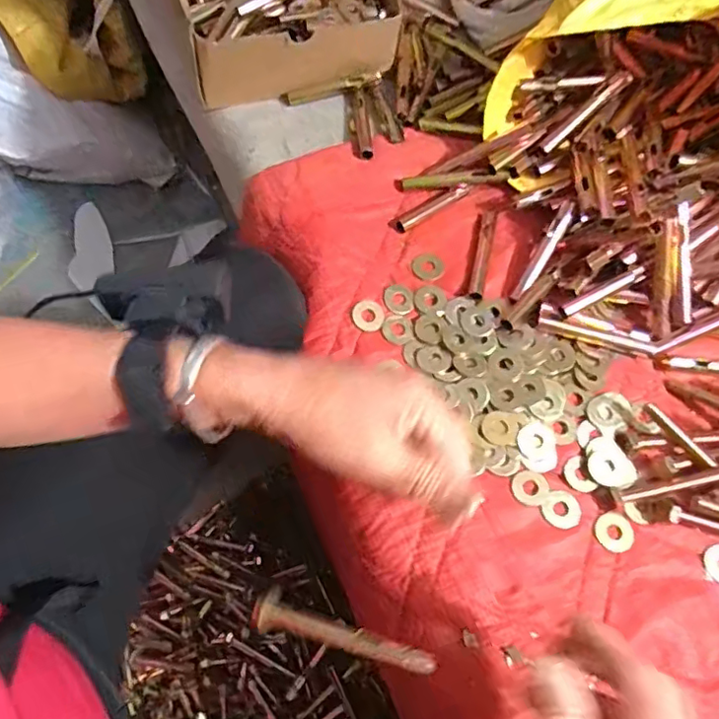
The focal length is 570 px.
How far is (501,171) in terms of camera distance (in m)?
0.488

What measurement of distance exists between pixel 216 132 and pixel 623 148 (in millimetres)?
351

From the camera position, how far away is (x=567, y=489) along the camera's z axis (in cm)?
40.3

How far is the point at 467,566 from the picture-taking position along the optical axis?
1.241 feet

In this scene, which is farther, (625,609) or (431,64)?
(431,64)

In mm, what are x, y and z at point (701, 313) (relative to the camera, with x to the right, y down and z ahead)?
(247, -33, 450)

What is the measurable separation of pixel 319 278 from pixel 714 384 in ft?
0.973

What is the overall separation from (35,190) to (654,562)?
1047 millimetres

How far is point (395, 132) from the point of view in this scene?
531 mm

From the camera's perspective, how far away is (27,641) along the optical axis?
0.999 feet

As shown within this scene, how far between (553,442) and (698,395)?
114 mm

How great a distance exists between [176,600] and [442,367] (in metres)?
0.489

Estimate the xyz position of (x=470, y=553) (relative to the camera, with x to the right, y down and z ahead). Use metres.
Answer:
(0.072, 0.129, 0.382)

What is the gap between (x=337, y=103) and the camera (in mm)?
542

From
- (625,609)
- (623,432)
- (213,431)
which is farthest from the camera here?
(623,432)

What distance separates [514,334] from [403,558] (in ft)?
0.602

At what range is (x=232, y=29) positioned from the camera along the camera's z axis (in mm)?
510

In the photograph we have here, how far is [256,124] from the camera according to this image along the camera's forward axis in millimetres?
529

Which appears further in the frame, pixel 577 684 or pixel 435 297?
pixel 435 297

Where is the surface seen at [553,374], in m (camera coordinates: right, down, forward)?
(0.139, 0.012, 0.432)

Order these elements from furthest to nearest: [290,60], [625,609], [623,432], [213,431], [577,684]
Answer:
[290,60] > [623,432] > [625,609] > [213,431] > [577,684]

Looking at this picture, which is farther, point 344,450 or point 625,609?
point 625,609

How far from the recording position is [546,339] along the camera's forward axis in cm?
44.0
